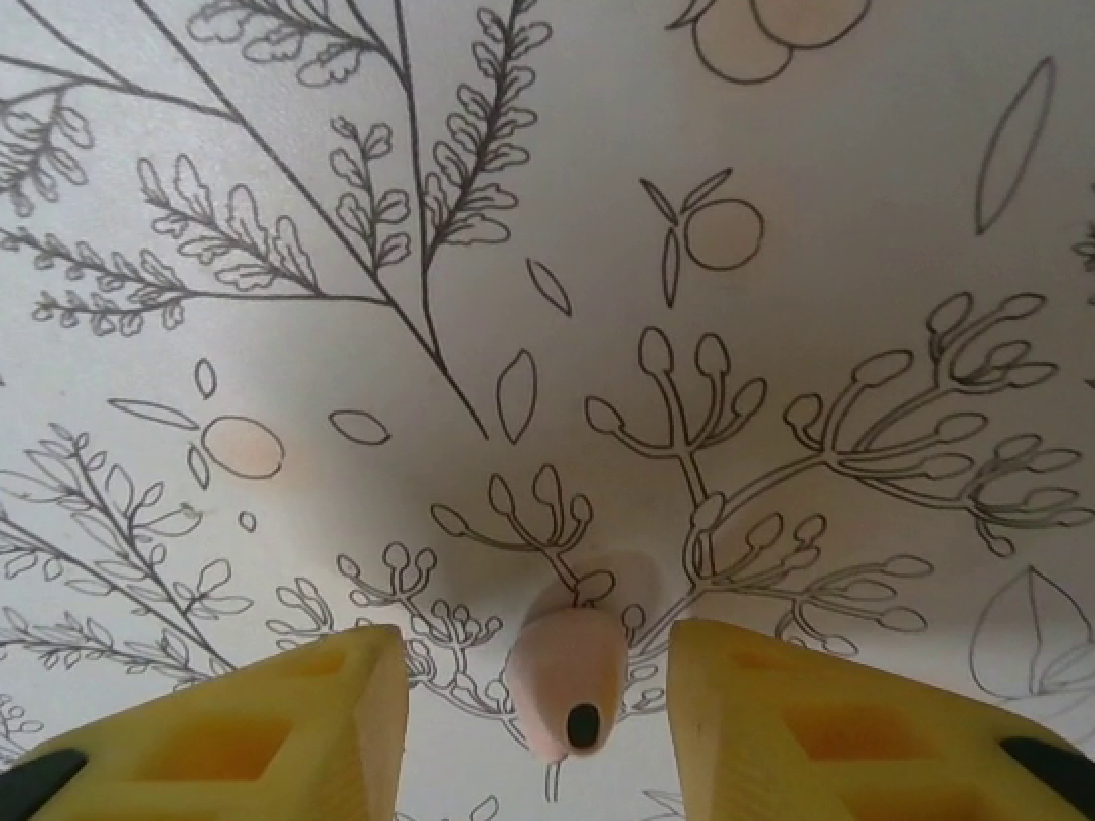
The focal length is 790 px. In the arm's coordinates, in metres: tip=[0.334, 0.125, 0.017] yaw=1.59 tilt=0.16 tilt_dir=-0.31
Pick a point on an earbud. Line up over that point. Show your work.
Earbud: at (568, 661)
Spot straight below the gripper: (537, 659)
Gap right in the image ≈ 0.003 m
Gap up in the image ≈ 0.003 m
Image right, in the arm's axes = (cos(yaw), sin(yaw)) = (cos(1.59), sin(1.59)) = (-0.019, 1.000)
Image up, in the arm's axes = (-sin(yaw), cos(yaw)) = (-1.000, -0.019)
Move = gap right · image right + gap up · image up = 0.003 · (-0.019, 1.000) + 0.003 · (-1.000, -0.019) = (-0.003, 0.003) m
Goal = tip + move = (0.334, 0.125) + (-0.003, 0.003) = (0.331, 0.128) m
Length of the move = √((-0.003)² + 0.003²) = 0.004 m
Already lined up (within 0.02 m)? 0.004 < 0.02, so yes
